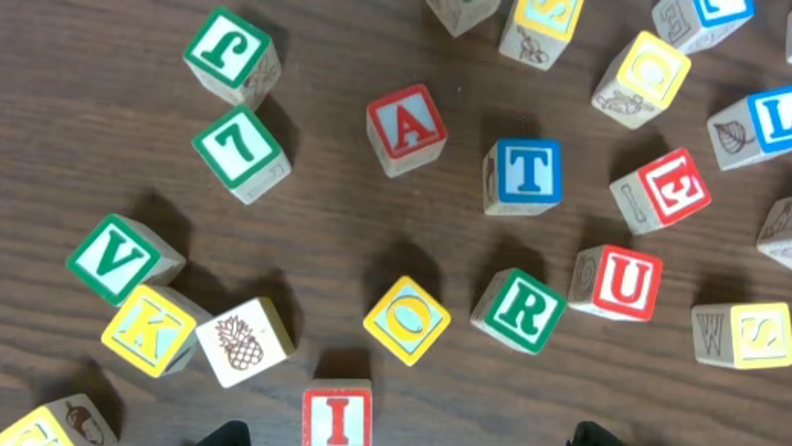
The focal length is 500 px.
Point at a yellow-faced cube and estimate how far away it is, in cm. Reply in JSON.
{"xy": [408, 319], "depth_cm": 22.0}
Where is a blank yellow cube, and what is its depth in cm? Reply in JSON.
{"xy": [743, 330], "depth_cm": 23.2}
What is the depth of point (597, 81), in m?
0.267
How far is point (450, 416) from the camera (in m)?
0.248
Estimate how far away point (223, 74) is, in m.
0.221
